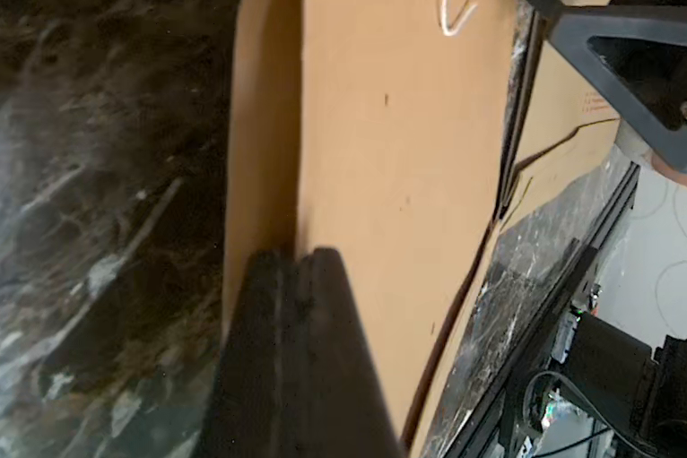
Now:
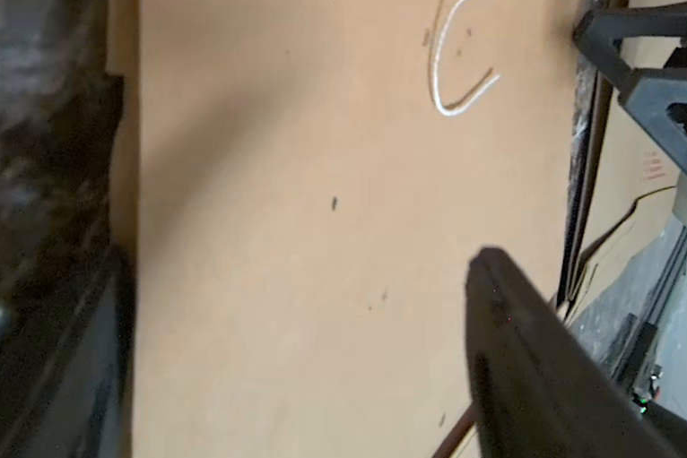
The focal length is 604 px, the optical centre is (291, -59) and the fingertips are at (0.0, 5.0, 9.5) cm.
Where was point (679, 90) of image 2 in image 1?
[596, 24]
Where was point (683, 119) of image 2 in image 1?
[609, 52]
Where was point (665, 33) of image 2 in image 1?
out of view
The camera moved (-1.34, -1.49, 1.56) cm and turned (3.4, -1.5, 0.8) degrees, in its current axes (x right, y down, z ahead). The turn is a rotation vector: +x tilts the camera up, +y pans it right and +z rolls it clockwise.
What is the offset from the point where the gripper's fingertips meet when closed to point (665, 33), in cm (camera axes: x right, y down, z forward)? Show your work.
Same point in image 1: out of view, so can't triangulate
Depth ~ 25.6 cm
Right of the camera ~ 15.9 cm
Down from the camera ~ 3.7 cm
From the fingertips = (right, down, depth) - fingertips = (15.9, 3.7, 25.6) - (0.0, 5.0, 9.5) = (15.9, -1.3, 16.1) cm
If I closed now, would that point be between the fingertips? no
